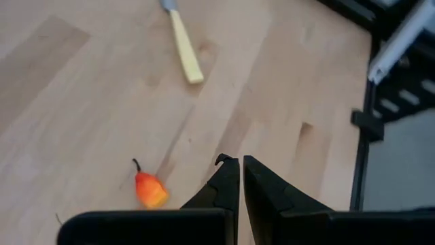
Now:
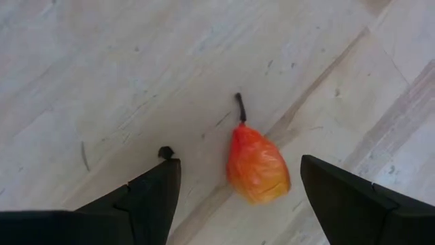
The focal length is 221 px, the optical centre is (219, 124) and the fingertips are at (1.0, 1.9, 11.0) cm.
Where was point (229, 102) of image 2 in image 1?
[130, 163]
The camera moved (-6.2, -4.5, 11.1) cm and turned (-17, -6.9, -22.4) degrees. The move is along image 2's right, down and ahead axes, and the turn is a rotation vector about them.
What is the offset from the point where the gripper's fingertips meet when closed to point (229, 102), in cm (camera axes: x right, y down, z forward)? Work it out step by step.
Same point in image 1: (130, 163)
Lens distortion: small
Corrected for the turn = (130, 163) rotated by (17, 6.9, 22.4) degrees = (163, 67)
Shift in x = 163 − 229 = -66 px
Pixels from centre = 163 − 219 = -56 px
Depth = (focal length × move right − pixels from centre × move ahead) / shift = (221 × (-6.2) − (-56) × 11.1) / (-66) = (-1370.2 − (-621.6)) / (-66) = -748.6 / (-66) = 11.3 cm
Right of the camera = (x − centre x) × depth / focal length = (229 − 219) × 11.3 / 221 = 0.5 cm
Down from the camera = (y − centre y) × depth / focal length = (102 − 124) × 11.3 / 221 = -1.1 cm
Offset = (right, down, depth) − fingertips = (0.5, -1.1, 11.3) − (1.0, 1.9, 11.0) = (-0.5, -3.0, 0.3) cm
Between the fingers? no
